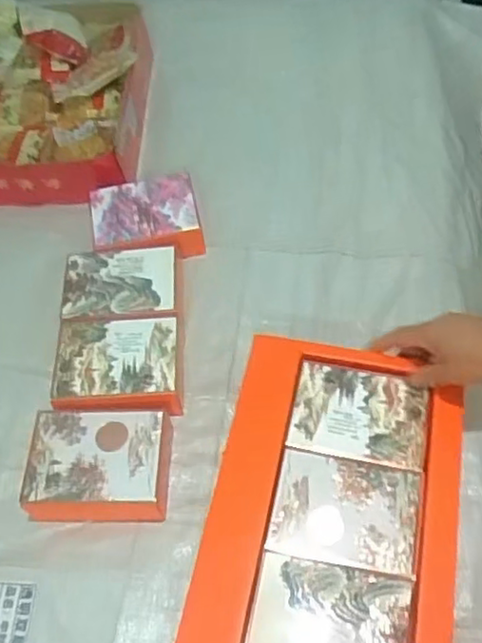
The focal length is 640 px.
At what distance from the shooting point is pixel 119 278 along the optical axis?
0.714 m

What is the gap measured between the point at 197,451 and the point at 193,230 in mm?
260

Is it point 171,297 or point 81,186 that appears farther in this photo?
point 81,186

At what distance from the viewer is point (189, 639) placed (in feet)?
1.628

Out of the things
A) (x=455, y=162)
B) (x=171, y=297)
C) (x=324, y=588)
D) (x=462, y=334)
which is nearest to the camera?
(x=324, y=588)

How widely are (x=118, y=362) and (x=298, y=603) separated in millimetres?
290

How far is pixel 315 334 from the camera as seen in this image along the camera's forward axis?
28.68 inches

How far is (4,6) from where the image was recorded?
0.903 metres

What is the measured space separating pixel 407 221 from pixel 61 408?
0.491m

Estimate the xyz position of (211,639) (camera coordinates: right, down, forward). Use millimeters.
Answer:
(-23, 251, 496)

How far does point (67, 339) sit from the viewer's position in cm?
66.9

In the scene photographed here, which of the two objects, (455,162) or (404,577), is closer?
(404,577)

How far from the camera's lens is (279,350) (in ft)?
2.146

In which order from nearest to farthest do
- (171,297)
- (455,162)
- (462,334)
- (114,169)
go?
(462,334) → (171,297) → (114,169) → (455,162)

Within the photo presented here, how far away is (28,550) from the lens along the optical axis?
1.946 feet

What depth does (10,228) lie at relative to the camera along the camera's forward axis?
80.4 cm

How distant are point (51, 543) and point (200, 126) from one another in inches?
23.97

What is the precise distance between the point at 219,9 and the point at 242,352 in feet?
1.916

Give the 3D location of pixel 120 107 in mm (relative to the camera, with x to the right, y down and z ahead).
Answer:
(-159, -280, 861)

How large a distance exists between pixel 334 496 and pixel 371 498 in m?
0.033

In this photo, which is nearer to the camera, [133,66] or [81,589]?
[81,589]

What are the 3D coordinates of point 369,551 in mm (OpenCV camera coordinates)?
(110, 196, 539)

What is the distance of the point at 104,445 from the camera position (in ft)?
1.968
